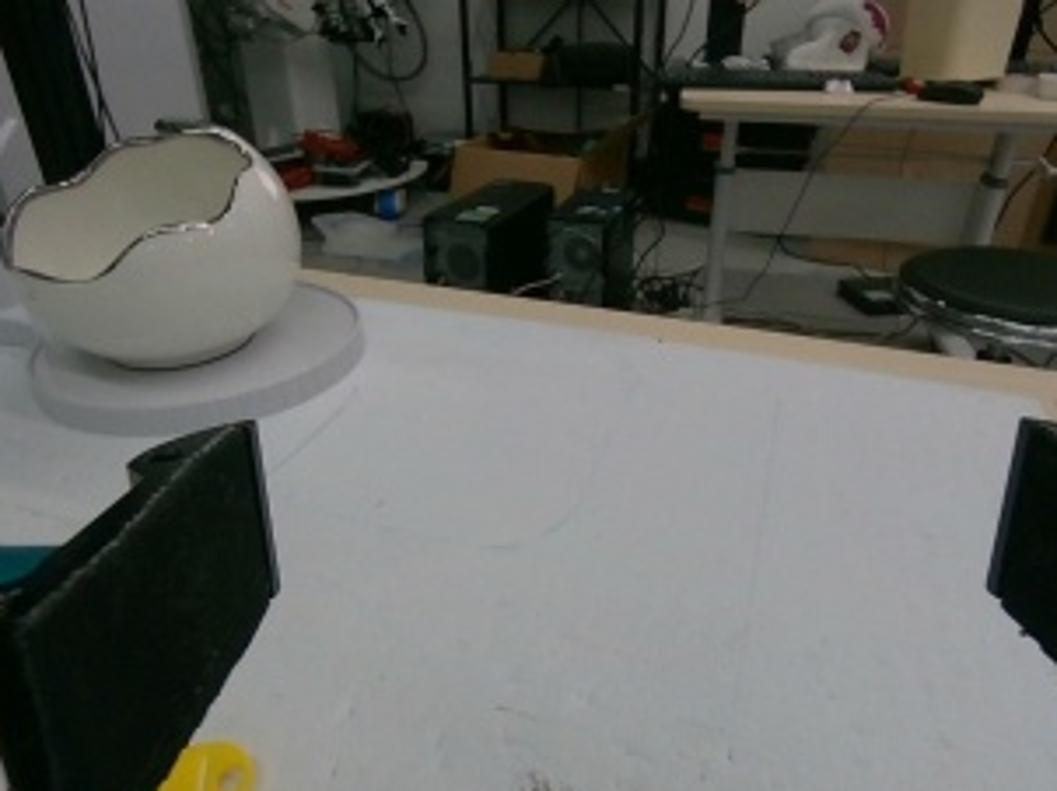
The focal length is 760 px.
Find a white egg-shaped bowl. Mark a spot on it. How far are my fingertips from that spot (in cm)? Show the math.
Where the fingertips would meet: pixel (610, 463), depth ≈ 11.2 cm
White egg-shaped bowl: pixel (148, 246), depth ≈ 32.0 cm
Forward = object depth - fingertip depth = 32.0 - 11.2 = 20.8 cm
Right of the fingertips ≈ -17.8 cm
Down from the fingertips ≈ -7.9 cm
Straight-line distance = sqrt(forward^2 + right^2 + down^2) = sqrt(20.8^2 + (-17.8)^2 + (-7.9)^2) = 28.5 cm
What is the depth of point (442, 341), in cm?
43.5
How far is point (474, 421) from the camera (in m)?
0.36
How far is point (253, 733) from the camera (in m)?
0.21
